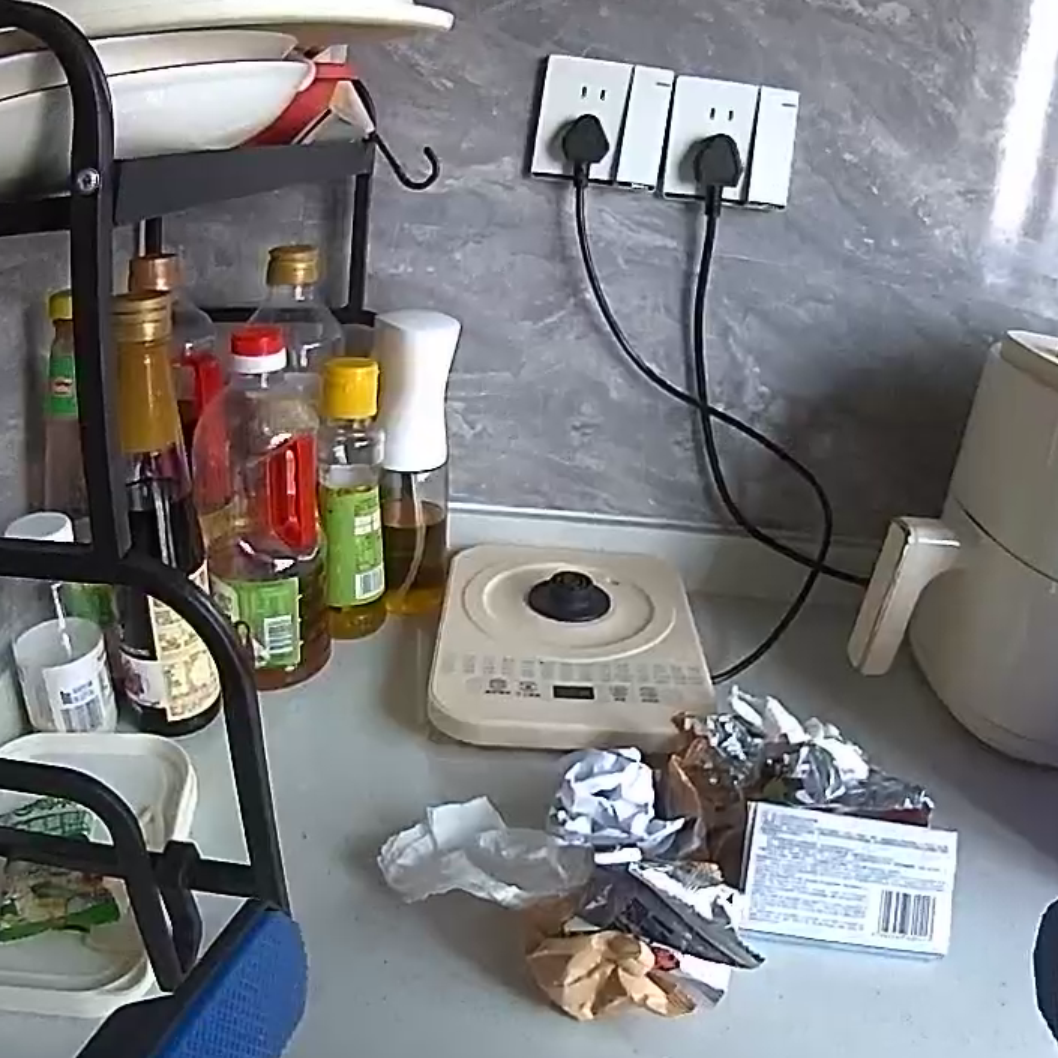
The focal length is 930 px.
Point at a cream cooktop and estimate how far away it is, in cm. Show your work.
Pixel: (571, 664)
Endpoints: (435, 643), (702, 651)
Apparent size = sqrt((702 - 435)^2 + (651 - 643)^2) = 267 px
Actual size ≈ 17.2 cm
Distance = focal length * actual size / apparent size = 930 * 17.2 / 267 = 59.9 cm
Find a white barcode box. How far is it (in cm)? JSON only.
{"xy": [851, 881], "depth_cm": 42.9}
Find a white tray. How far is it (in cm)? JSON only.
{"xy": [60, 889], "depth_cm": 34.2}
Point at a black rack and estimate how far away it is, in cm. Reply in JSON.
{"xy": [102, 413], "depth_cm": 22.7}
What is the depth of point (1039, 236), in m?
0.622
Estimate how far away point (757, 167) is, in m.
0.574
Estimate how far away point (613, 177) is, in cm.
57.0
